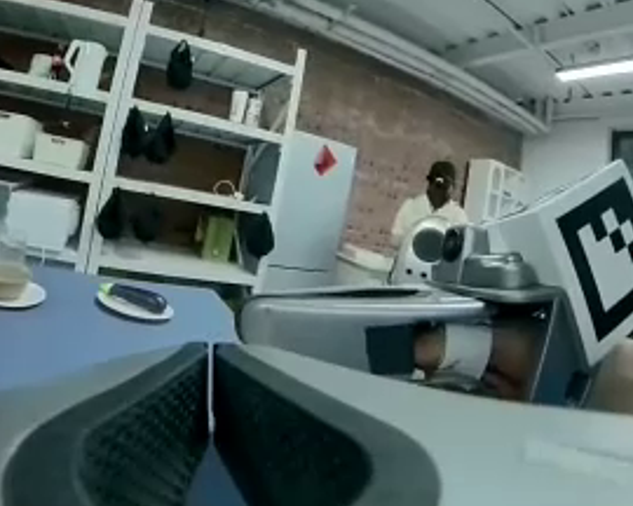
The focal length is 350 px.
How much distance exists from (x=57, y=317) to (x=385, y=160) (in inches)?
122.89

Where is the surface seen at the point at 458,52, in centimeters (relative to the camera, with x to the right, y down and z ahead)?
(154.5, -193.4, 330.4)

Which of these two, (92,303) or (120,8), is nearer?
(92,303)

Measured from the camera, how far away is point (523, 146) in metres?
4.491

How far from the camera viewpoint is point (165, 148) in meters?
1.588

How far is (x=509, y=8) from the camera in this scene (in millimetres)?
2520

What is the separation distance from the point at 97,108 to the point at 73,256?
2.925 ft

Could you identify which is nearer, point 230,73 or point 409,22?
point 230,73

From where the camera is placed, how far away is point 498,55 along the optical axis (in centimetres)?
300.0

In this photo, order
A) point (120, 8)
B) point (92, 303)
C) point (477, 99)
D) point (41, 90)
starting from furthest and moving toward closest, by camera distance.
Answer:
point (477, 99)
point (120, 8)
point (41, 90)
point (92, 303)

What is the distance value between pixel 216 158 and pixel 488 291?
2.410 metres

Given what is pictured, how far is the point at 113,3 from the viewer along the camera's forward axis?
67.73 inches

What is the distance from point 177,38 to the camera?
1.534 meters

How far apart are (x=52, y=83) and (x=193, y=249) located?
1.377 metres

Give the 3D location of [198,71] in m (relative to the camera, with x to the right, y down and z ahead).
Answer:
(-0.738, -1.198, 2.037)

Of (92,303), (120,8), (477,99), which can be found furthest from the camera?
(477,99)

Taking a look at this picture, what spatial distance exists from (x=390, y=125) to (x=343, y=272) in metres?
1.548

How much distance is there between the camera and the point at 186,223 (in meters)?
2.284

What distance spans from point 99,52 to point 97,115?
587 mm

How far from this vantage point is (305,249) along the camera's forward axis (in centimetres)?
227.0

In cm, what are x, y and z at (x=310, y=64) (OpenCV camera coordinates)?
(1.4, -152.1, 266.6)

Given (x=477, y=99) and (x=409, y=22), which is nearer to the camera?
(x=409, y=22)

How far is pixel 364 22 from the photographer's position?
2.457 meters
